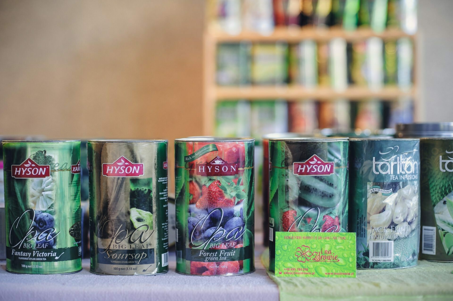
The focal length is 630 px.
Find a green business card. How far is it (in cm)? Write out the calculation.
Position in the image: (315, 254)
Edges: (275, 253), (355, 255)
Size in the image = sqrt((355 - 275)^2 + (255 - 253)^2) = 80 px
Actual size: about 9.0 cm
Distance = focal length * actual size / size in the image = 630 * 9.0 / 80 = 70.9 cm
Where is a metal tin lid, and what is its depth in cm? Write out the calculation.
Position in the image: (311, 139)
Edges: (269, 140), (349, 139)
Size in the image = sqrt((349 - 269)^2 + (140 - 139)^2) = 80 px
Actual size: about 9.1 cm
Distance = focal length * actual size / size in the image = 630 * 9.1 / 80 = 71.7 cm
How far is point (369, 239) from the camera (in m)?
0.734
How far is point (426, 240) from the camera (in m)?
0.775
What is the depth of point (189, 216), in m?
0.721
